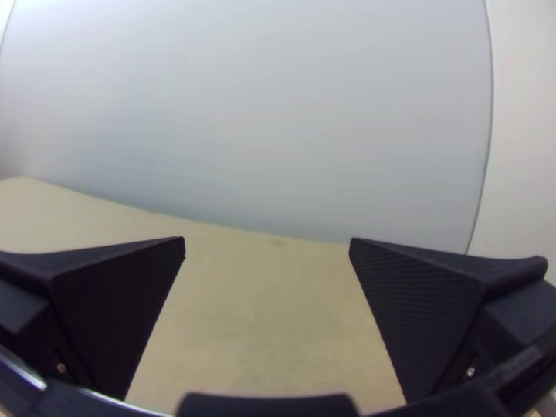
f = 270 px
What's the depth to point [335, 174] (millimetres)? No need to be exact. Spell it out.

Six hundred fourteen millimetres

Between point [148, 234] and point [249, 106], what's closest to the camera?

Point [148, 234]

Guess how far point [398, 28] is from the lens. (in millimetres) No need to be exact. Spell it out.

Five hundred fourteen millimetres

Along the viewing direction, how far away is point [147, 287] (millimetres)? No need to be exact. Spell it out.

Seventy-seven millimetres

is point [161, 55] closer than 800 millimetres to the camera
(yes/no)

Yes

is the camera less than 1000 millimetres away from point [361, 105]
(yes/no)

Yes

